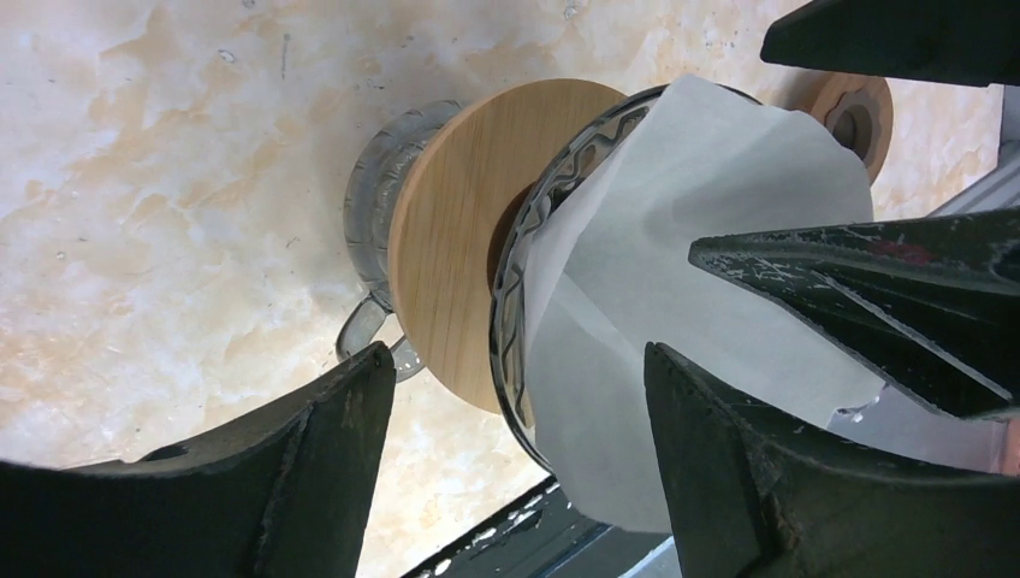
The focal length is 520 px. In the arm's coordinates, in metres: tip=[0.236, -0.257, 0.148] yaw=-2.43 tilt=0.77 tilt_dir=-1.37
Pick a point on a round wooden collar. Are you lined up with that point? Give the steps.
Round wooden collar: pixel (486, 155)
Spot straight below the gripper: (479, 328)
Error right in the image ~ 0.000 m
Error up in the image ~ 0.057 m
Image right, in the arm's axes = (cos(yaw), sin(yaw)) = (cos(-2.43), sin(-2.43)) = (-0.757, -0.653)
Image up, in the arm's axes = (-sin(yaw), cos(yaw)) = (0.653, -0.757)
Move = error right * image right + error up * image up = 0.000 * (-0.757, -0.653) + 0.057 * (0.653, -0.757) = (0.037, -0.043) m
New position = tip + move = (0.236, -0.257) + (0.037, -0.043) = (0.273, -0.300) m
Length of the move = sqrt(0.037**2 + (-0.043)**2) = 0.057 m
Lined up (within 0.02 m)? 0.057 >= 0.02, so no
